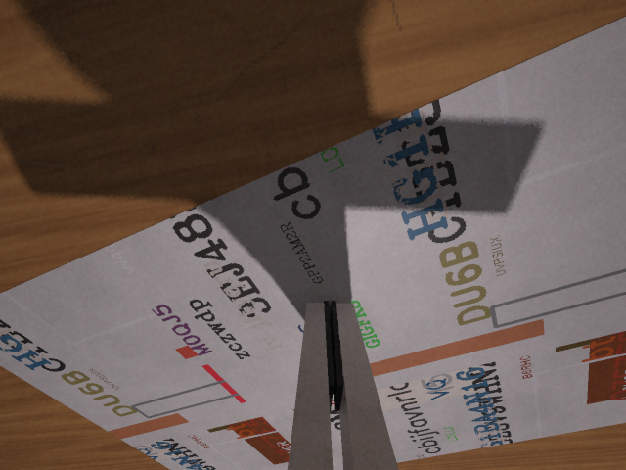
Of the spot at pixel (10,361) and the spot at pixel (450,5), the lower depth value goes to the spot at pixel (450,5).
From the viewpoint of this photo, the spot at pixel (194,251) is 11.0 cm away.
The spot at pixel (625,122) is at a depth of 8.5 cm.
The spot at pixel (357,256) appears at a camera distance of 11.0 cm.
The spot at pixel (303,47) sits 7.6 cm from the camera.
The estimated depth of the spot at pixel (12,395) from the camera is 16.2 cm.
